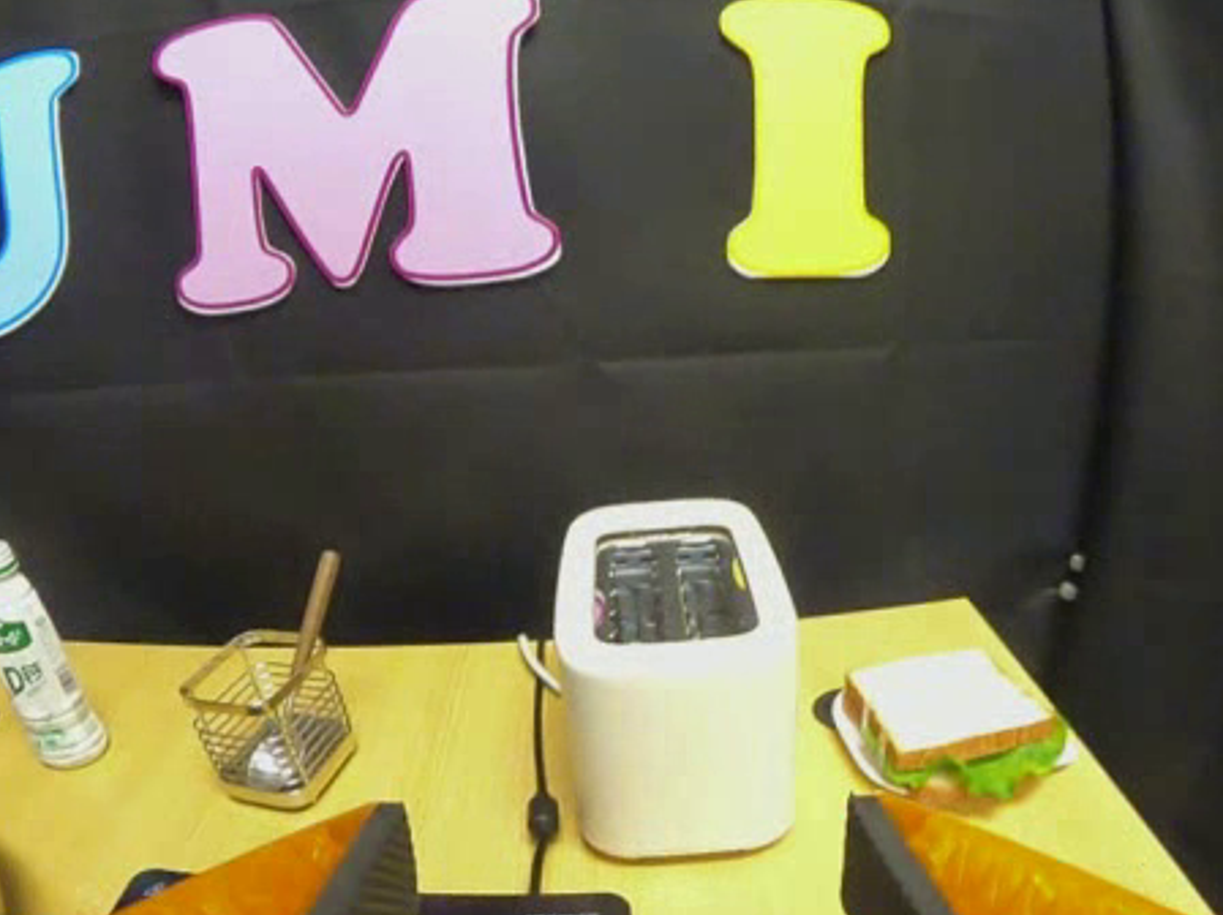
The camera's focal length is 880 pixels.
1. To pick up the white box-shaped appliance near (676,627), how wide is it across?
I'd estimate 11.3 centimetres.
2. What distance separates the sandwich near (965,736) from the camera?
Its depth is about 45.0 centimetres.
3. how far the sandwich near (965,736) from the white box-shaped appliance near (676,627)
Approximately 18.7 centimetres.
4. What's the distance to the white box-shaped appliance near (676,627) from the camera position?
The white box-shaped appliance near (676,627) sits about 44.7 centimetres away.
